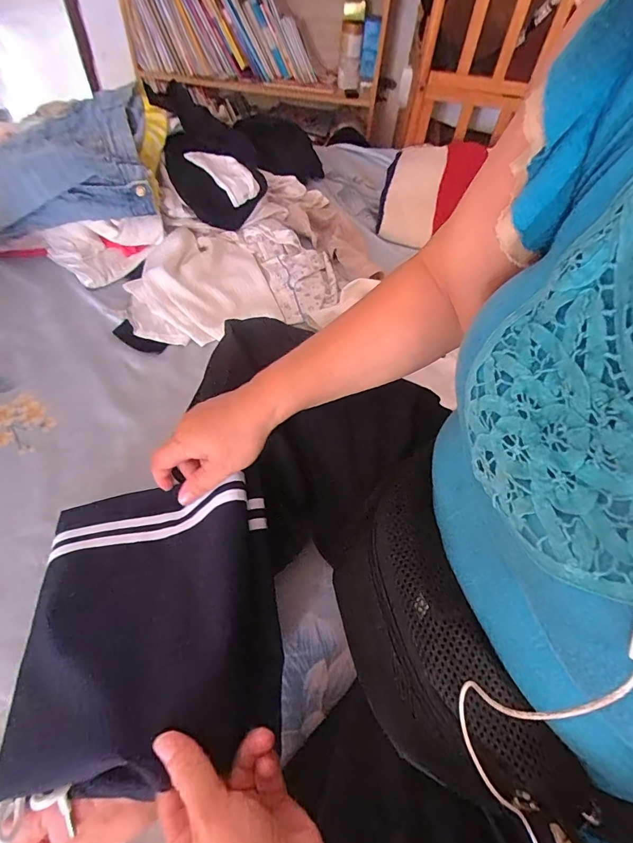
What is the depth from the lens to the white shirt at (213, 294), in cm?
75.1
